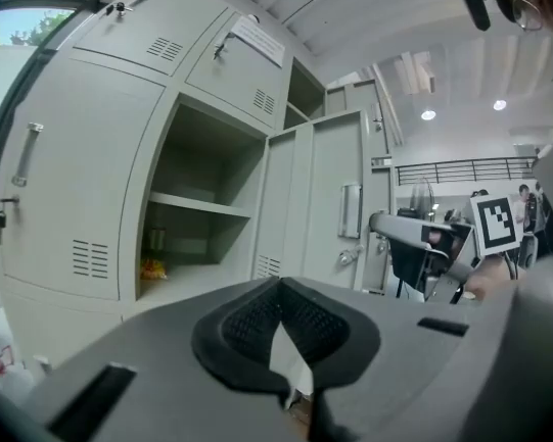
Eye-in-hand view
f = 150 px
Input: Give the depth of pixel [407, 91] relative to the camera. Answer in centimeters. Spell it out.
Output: Two hundred fifty-nine centimetres
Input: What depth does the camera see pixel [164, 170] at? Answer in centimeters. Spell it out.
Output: Fifty-one centimetres
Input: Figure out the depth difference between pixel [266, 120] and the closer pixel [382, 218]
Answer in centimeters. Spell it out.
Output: Twenty centimetres
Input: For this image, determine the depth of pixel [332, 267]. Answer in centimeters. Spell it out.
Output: Twenty-six centimetres
